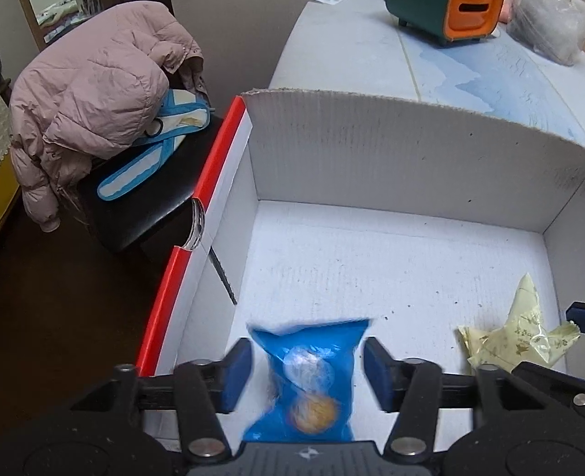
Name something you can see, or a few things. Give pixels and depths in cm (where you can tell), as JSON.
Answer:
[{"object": "box", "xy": [403, 159], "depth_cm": 24.5}, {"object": "blurred blue packet", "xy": [311, 384]}]

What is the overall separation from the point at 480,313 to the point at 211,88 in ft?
4.08

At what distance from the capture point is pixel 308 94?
0.702 ft

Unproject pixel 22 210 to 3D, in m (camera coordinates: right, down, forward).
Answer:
(-1.324, -0.161, 1.297)

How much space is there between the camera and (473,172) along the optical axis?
0.24 m

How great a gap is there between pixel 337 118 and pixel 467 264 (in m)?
0.16

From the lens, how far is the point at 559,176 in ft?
0.71

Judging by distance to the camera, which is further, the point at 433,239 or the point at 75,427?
the point at 433,239

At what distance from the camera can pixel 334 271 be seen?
26.0 cm

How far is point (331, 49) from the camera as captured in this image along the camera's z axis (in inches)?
18.59

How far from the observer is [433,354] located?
0.22m

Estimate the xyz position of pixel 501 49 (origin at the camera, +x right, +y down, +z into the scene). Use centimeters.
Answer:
(40.3, -38.2, 51.3)

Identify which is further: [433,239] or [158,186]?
[158,186]

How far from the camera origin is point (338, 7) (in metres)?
0.60

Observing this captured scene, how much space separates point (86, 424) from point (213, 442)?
2.9 centimetres

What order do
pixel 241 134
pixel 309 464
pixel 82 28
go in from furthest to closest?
1. pixel 82 28
2. pixel 241 134
3. pixel 309 464

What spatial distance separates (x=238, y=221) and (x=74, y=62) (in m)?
0.75

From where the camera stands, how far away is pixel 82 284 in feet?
3.57
